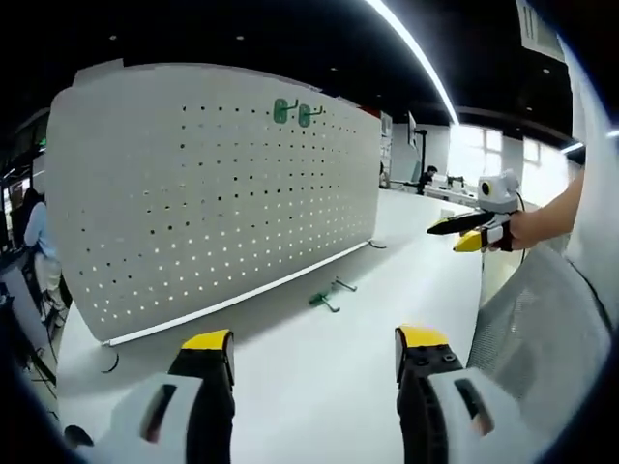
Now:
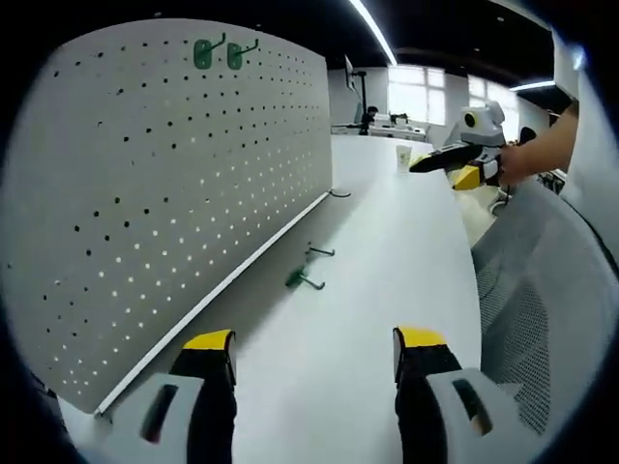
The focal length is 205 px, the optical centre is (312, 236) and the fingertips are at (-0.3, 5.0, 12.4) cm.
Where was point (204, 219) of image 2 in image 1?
[247, 239]
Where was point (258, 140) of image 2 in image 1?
[314, 186]
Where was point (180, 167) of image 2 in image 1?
[242, 195]
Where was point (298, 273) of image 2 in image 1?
[321, 296]
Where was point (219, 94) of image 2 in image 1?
[289, 145]
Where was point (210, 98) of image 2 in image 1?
[282, 147]
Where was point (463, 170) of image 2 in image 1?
[466, 234]
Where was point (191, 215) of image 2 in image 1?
[237, 233]
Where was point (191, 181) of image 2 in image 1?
[246, 207]
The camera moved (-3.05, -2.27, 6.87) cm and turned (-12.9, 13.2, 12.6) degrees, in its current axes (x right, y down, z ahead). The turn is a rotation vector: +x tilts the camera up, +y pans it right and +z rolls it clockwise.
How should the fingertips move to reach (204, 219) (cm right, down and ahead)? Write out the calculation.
In image 1: (247, 239)
Lens distortion: too large to triangulate
Depth by eye: about 22.6 cm
Right of the camera: about -13.3 cm
Down from the camera: about -2.0 cm
Offset = (right, down, depth) - fingertips = (-13.3, -2.0, 22.6) - (-0.3, 5.0, 12.4) = (-13.0, -7.0, 10.2) cm
Would the fingertips close on that exact spot? no
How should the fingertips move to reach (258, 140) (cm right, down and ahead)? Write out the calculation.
In image 1: (314, 186)
Lens distortion: too large to triangulate
Depth by eye: about 27.3 cm
Right of the camera: about -8.1 cm
Down from the camera: about -14.2 cm
Offset = (right, down, depth) - fingertips = (-8.1, -14.2, 27.3) - (-0.3, 5.0, 12.4) = (-7.8, -19.2, 14.9) cm
Would the fingertips close on that exact spot? no
